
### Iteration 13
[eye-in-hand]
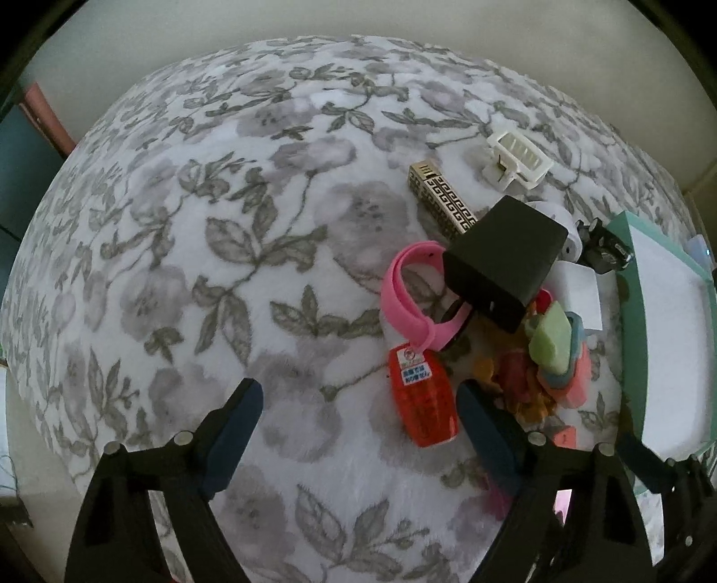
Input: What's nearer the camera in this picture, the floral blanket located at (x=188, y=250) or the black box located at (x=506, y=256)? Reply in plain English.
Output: Looks like the black box.
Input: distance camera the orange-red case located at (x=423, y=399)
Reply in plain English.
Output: The orange-red case located at (x=423, y=399) sits about 108 mm away.

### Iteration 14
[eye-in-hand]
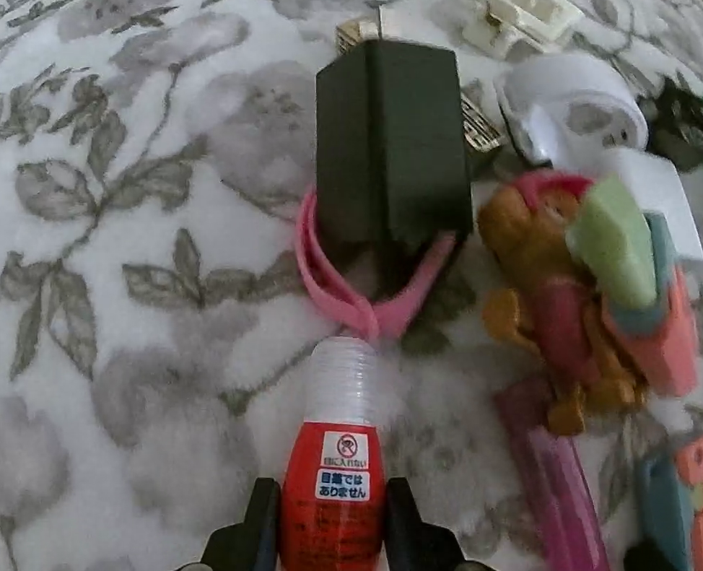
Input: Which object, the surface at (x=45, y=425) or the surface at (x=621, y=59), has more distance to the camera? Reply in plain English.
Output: The surface at (x=621, y=59) is further away.
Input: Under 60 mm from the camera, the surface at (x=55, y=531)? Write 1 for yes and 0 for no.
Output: 0
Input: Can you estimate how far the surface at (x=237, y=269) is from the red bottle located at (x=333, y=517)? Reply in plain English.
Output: approx 77 mm
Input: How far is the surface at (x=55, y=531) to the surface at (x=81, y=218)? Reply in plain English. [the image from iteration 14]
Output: Roughly 107 mm.

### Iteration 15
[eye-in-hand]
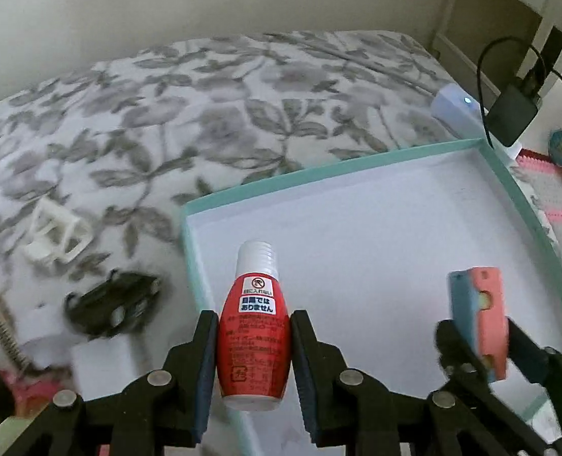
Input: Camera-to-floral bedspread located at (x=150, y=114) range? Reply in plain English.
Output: 276 mm from the camera.
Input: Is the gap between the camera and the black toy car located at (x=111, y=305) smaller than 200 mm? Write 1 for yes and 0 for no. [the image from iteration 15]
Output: 1

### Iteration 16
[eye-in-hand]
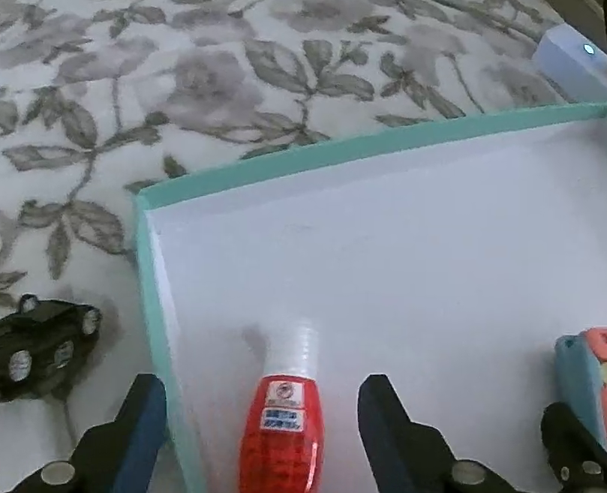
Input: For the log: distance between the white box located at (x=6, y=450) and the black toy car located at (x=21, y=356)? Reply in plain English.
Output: roughly 41 mm
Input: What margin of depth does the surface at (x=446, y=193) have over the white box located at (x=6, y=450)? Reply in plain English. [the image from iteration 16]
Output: About 96 mm further away.
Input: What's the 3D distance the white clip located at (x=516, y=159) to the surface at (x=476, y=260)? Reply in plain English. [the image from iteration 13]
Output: I'd say 122 mm.
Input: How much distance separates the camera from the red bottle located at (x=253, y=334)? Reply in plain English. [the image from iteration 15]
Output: The red bottle located at (x=253, y=334) sits about 98 mm away.
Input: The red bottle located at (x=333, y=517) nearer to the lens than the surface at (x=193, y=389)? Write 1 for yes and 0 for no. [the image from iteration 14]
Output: 1
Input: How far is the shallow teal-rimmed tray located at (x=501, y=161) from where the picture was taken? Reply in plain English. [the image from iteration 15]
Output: Roughly 244 mm.
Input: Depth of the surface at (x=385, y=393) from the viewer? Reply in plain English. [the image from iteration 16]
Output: Its depth is about 106 mm.
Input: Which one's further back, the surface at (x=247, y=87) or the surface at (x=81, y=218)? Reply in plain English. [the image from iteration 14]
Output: The surface at (x=247, y=87) lies farther out.
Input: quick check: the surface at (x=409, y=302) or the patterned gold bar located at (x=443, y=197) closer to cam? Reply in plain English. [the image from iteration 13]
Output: The surface at (x=409, y=302) is closer.
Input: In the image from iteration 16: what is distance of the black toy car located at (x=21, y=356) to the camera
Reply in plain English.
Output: 119 mm from the camera.
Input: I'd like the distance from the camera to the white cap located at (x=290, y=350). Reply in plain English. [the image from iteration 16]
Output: 159 mm from the camera.
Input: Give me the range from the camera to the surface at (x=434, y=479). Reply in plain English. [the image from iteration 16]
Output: It's about 77 mm away.
